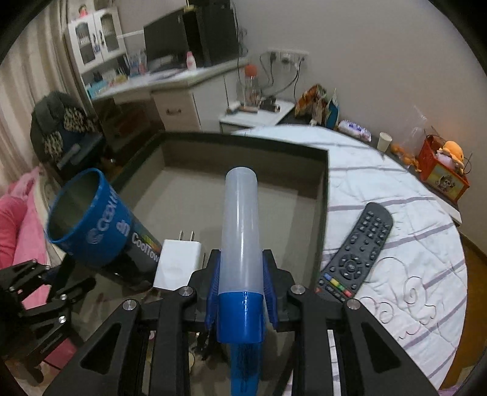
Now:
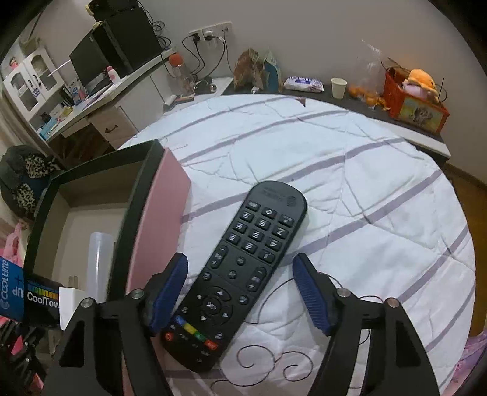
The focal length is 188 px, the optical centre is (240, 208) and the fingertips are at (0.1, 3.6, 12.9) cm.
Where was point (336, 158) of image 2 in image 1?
[402, 200]
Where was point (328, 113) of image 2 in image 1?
[397, 170]
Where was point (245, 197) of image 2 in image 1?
[363, 208]
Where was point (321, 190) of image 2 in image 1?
[395, 216]
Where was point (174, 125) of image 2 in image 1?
[295, 139]
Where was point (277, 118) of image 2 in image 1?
[370, 163]
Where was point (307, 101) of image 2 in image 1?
[384, 156]
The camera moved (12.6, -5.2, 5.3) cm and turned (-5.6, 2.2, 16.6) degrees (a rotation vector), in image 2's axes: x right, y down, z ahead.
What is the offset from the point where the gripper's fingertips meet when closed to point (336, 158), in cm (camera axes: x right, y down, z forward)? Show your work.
In image 1: (402, 200)
Lens distortion: too large to triangulate
Estimated depth ≈ 14.5 cm
Right of the camera ≈ 8.4 cm
Down from the camera ≈ -4.4 cm
Offset = (right, down, depth) − fingertips = (8.4, -4.4, 14.5) − (0.1, 3.6, 12.9) = (8.3, -8.0, 1.6) cm
Between the fingers? no
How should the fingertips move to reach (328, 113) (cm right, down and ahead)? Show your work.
In image 1: (397, 170)
Lens distortion: too large to triangulate
Estimated depth ≈ 17.6 cm
Right of the camera ≈ 10.0 cm
Down from the camera ≈ -10.8 cm
Offset = (right, down, depth) − fingertips = (10.0, -10.8, 17.6) − (0.1, 3.6, 12.9) = (9.9, -14.4, 4.7) cm
Between the fingers? no
